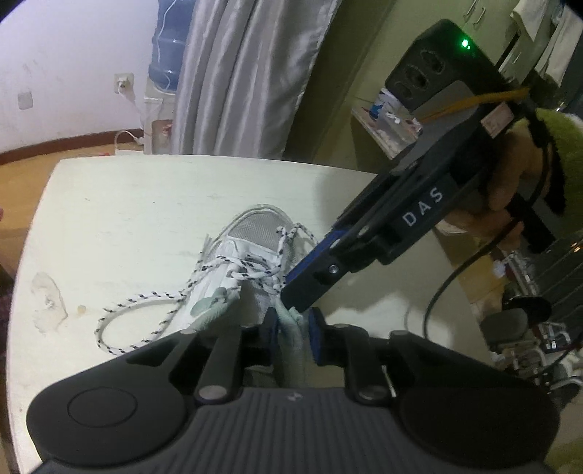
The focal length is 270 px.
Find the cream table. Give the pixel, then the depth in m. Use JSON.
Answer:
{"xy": [145, 204], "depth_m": 0.262}

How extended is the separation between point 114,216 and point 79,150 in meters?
1.20

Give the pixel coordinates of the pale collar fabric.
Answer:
[291,328]

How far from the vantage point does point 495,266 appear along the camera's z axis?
1.51 m

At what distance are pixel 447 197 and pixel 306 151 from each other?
98.6 centimetres

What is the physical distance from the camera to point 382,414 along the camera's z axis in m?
0.05

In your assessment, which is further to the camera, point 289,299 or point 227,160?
point 227,160

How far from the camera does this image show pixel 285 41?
1.611 feet

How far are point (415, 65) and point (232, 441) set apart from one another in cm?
19.7

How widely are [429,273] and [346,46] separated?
81.2 centimetres

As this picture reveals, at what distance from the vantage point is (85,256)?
204 millimetres

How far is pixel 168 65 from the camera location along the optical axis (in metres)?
0.69

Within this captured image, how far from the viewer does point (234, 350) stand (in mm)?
82

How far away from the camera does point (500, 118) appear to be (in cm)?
10.2

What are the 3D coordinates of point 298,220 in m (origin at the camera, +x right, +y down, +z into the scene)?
(0.005, -0.033, 0.323)

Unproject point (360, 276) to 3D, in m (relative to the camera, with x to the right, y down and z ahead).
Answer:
(0.076, 0.033, 0.309)

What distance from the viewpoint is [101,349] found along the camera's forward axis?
0.553 feet

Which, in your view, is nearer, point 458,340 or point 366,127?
point 458,340

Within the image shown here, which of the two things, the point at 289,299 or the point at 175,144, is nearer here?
the point at 289,299
